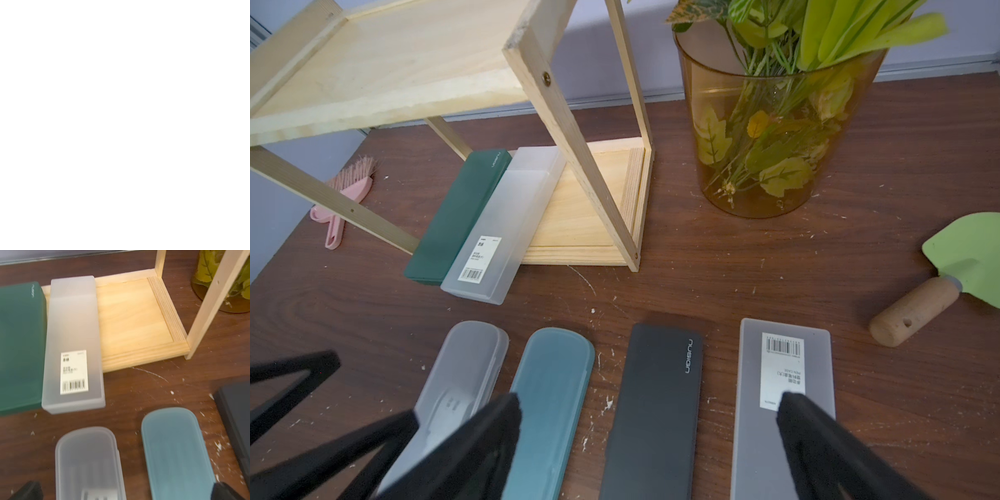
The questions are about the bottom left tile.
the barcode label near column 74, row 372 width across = 33 mm
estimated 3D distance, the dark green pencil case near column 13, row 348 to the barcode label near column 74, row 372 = 91 mm
